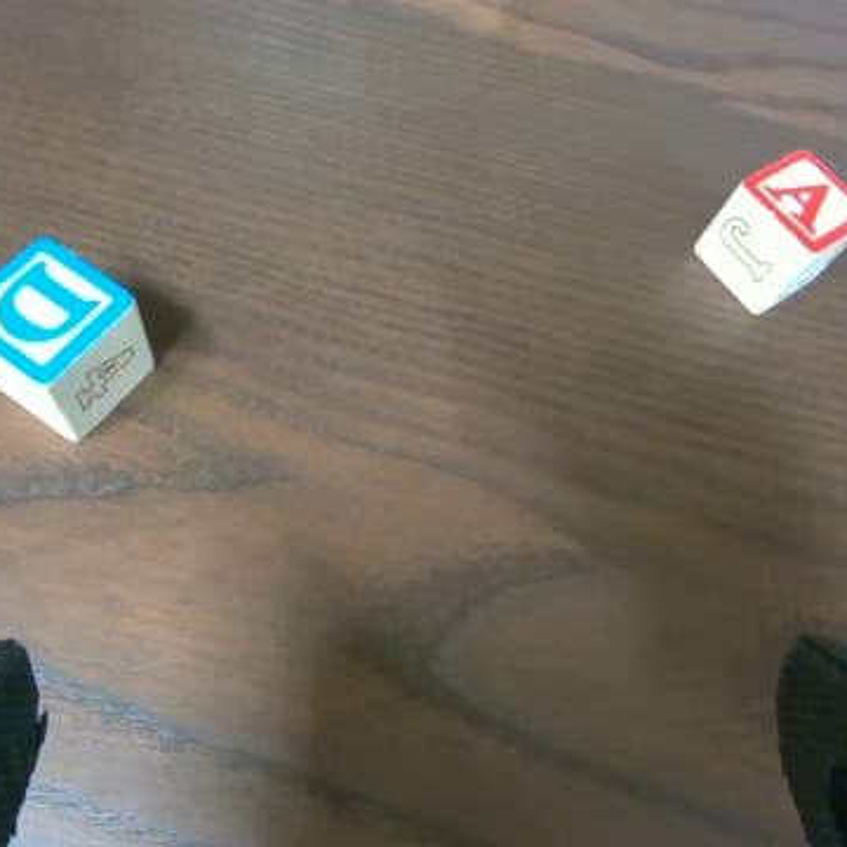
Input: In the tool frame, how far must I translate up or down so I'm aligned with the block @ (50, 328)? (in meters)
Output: 0.021 meters up
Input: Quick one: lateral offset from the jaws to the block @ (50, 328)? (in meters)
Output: 0.076 meters left
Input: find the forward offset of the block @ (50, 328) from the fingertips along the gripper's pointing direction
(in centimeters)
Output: 8.7 centimeters
